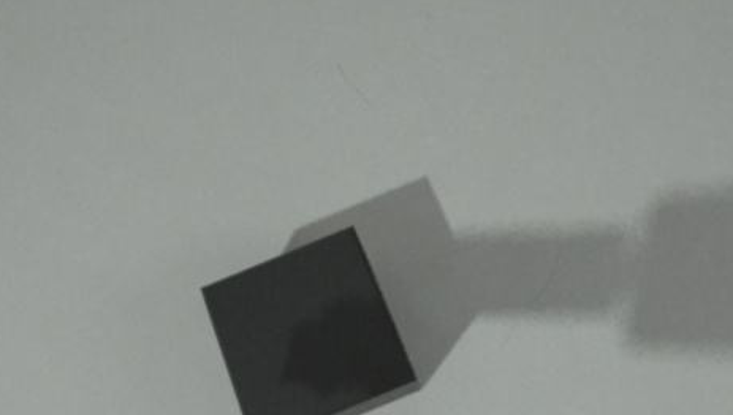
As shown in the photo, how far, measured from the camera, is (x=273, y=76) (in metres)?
0.299

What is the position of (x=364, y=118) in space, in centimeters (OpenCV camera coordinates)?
(-0.1, -3.8, 28.8)

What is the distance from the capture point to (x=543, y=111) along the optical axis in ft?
0.917

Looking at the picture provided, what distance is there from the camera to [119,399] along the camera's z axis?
260 millimetres

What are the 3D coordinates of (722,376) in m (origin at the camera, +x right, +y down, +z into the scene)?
(0.132, 0.062, 0.238)

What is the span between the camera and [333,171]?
0.923ft

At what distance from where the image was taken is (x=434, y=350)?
0.253 metres

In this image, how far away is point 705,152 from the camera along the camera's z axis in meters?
0.266

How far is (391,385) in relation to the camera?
0.649ft

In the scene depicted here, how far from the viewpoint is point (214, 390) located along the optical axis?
25.7 cm
